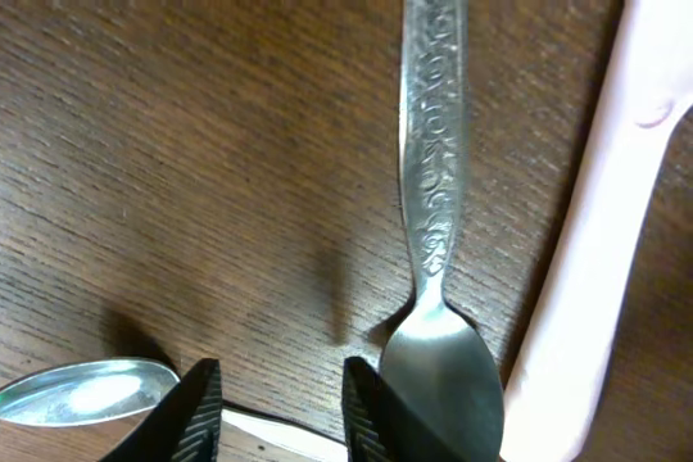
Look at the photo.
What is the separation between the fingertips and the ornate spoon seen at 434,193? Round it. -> 5 cm
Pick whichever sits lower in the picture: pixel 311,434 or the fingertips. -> pixel 311,434
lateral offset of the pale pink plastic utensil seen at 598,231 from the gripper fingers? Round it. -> 6 cm to the right
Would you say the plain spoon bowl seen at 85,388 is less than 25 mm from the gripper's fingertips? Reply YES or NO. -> NO
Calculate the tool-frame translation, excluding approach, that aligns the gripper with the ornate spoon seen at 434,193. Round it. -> 3 cm to the right, 4 cm up
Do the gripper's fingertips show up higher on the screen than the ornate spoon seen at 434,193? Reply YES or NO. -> NO
